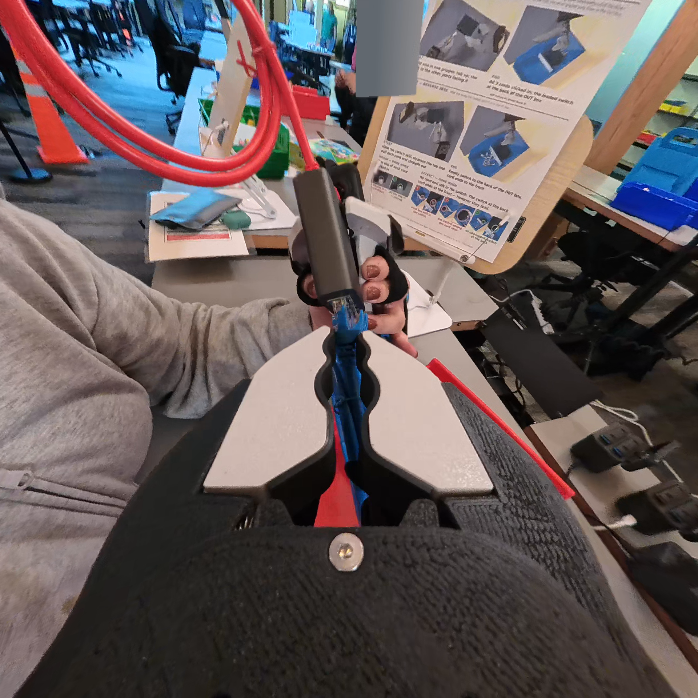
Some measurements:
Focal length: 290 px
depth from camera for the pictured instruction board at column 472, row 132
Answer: approximately 45.6 cm
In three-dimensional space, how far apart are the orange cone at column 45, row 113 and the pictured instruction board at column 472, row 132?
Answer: approximately 338.8 cm
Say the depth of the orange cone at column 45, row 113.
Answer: approximately 222.5 cm
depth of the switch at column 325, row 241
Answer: approximately 13.5 cm
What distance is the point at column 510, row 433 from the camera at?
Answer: approximately 41.1 cm
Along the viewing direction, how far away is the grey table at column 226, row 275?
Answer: approximately 62.3 cm
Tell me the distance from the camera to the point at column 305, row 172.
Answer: approximately 14.0 cm
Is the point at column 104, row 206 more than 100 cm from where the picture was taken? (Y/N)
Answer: Y
